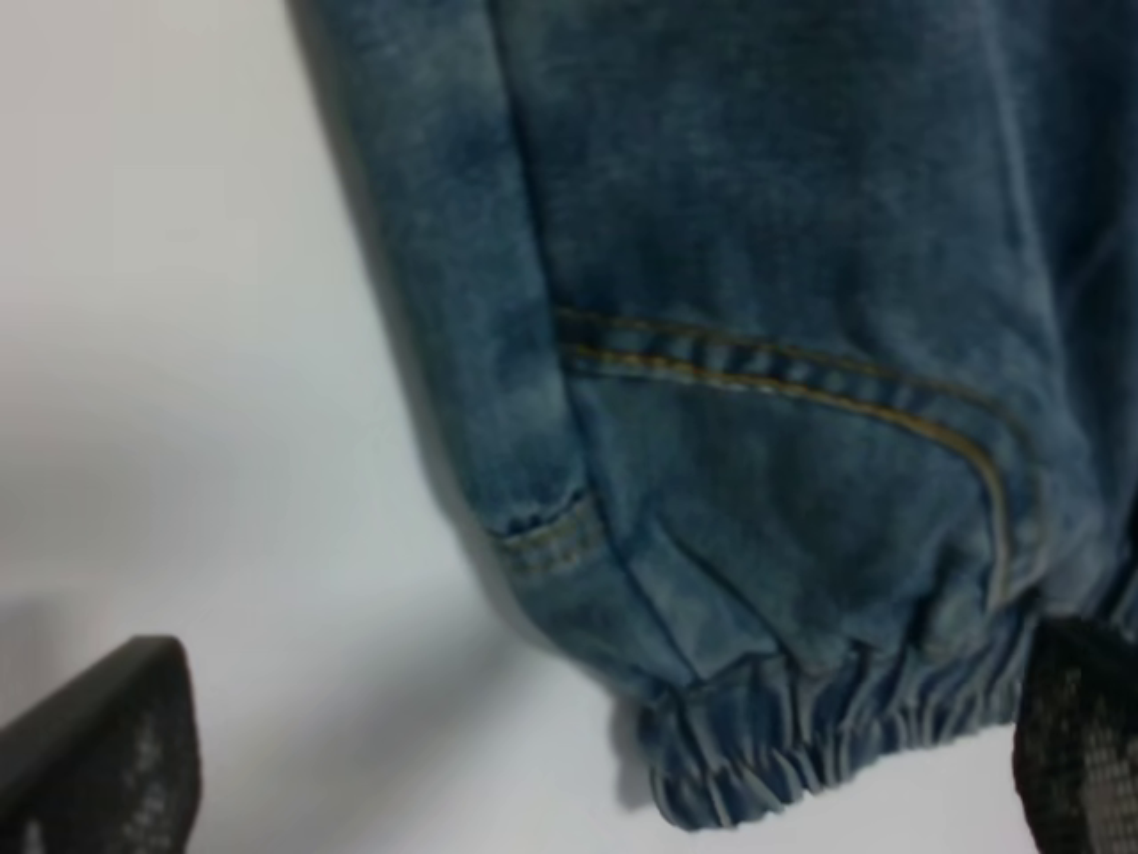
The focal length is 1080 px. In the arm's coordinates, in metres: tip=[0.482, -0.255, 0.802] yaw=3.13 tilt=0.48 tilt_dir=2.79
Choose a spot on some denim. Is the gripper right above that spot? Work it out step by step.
Denim: at (769, 283)
Where the gripper would land: (408, 439)
Error right in the image ≈ 0.044 m
Error up in the image ≈ 0.028 m
Image right, in the arm's axes = (cos(yaw), sin(yaw)) = (cos(3.13), sin(3.13)) = (-1.000, 0.012)
Image up, in the arm's axes = (-sin(yaw), cos(yaw)) = (-0.012, -1.000)
Move = error right × image right + error up × image up = 0.044 × (-1.000, 0.012) + 0.028 × (-0.012, -1.000) = (-0.044, -0.027) m
Goal = tip + move = (0.482, -0.255) + (-0.044, -0.027) = (0.438, -0.282) m
Length of the move = √((-0.044)² + (-0.027)²) = 0.052 m
Lined up (within 0.02 m)? 0.052 ≥ 0.02, so no
